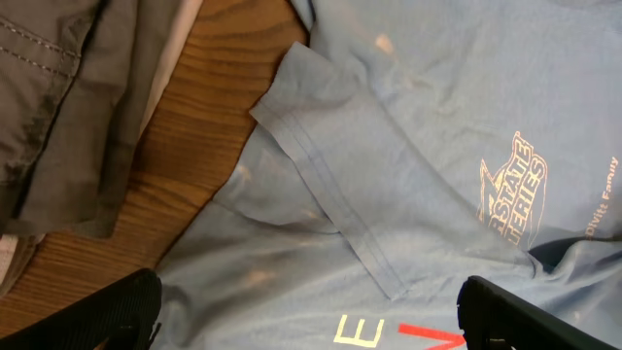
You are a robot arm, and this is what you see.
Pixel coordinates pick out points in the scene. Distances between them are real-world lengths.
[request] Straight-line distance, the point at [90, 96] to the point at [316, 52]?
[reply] roughly 12cm
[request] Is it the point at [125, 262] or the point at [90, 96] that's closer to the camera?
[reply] the point at [90, 96]
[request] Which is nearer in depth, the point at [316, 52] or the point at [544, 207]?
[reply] the point at [316, 52]
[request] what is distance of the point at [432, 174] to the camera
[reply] roughly 22cm
